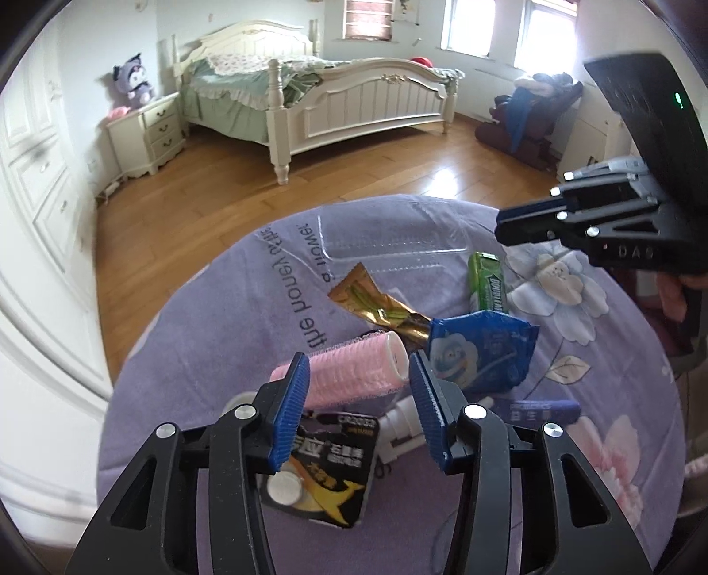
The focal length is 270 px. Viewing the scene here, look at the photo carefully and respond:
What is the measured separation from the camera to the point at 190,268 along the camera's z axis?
91.8cm

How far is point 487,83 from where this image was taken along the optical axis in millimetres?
2117

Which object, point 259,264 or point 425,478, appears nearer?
point 425,478

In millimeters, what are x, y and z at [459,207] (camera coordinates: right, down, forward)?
(109, -94, 263)

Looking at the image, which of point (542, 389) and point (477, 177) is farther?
point (477, 177)

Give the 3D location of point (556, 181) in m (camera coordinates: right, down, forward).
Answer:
(1.813, -1.042, 1.815)

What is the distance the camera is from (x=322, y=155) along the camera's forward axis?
5.179 feet

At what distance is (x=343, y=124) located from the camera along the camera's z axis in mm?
1382

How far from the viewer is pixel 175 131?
1638mm

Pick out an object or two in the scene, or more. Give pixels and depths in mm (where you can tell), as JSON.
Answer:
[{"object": "round purple-clothed table", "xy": [213, 318], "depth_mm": 166}, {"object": "white tube", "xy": [402, 427], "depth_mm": 128}, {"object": "green gum pack", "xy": [486, 280], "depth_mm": 189}, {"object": "white bed", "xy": [336, 101], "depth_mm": 1224}, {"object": "gold wrapper", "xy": [381, 307], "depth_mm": 169}, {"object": "clear plastic tray", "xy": [389, 246]}]

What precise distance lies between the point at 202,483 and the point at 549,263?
334 millimetres

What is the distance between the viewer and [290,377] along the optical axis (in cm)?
9.7

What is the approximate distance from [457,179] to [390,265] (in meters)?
1.584

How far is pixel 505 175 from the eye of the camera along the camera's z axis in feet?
5.460

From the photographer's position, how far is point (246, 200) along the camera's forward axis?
4.020 ft

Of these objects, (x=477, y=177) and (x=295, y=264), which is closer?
(x=295, y=264)

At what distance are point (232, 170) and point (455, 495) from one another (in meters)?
1.817

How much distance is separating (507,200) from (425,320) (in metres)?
1.626
